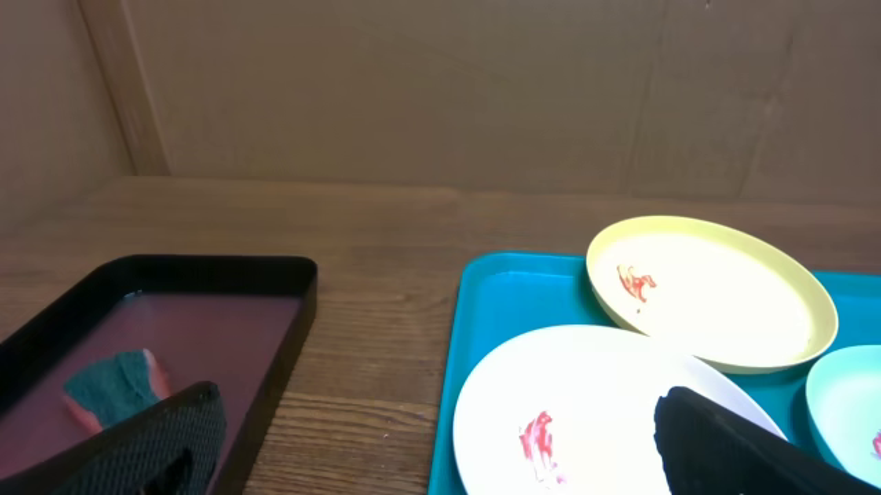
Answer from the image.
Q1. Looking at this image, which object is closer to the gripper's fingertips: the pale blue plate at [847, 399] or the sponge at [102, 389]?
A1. the sponge

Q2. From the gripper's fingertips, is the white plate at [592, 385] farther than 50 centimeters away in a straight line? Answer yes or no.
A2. no

